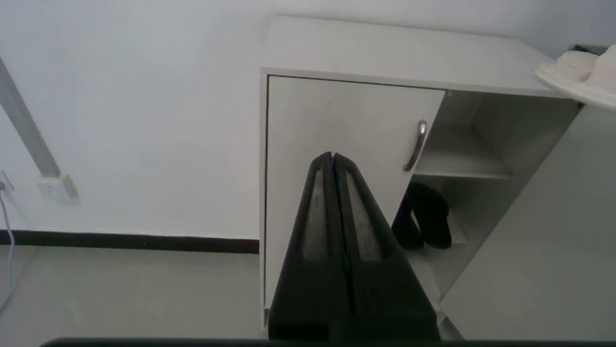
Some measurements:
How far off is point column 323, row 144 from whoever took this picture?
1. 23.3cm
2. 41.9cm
2
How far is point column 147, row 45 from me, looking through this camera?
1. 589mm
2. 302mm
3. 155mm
1
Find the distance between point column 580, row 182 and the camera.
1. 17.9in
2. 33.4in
1
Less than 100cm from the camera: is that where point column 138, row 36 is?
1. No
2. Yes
2
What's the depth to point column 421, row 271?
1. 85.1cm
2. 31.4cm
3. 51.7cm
1
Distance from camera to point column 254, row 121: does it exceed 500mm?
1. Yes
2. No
1
